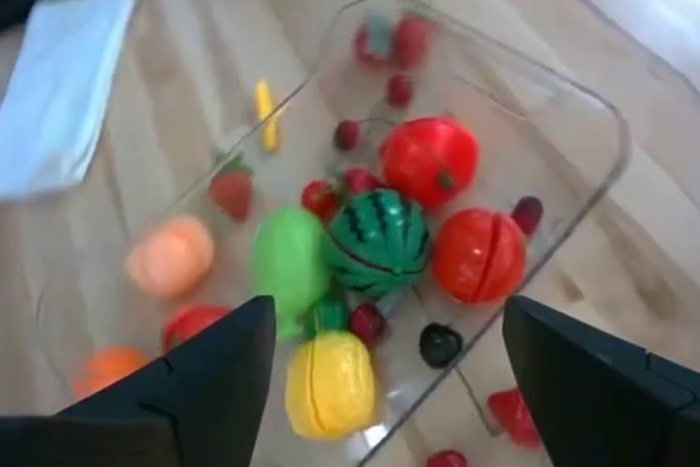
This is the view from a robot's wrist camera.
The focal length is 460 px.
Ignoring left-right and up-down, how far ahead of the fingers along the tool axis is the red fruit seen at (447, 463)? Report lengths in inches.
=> 3.4
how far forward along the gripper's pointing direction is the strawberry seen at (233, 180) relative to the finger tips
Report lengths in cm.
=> 22.5
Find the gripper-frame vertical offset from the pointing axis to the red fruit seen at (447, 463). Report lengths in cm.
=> down 13.8
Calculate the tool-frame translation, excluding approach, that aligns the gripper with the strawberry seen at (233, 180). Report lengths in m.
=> left 0.100, down 0.022
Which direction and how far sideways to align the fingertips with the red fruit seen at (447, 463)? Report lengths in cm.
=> right 3.6
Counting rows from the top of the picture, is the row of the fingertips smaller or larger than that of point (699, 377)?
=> smaller
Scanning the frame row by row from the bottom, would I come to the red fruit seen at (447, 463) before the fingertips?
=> yes
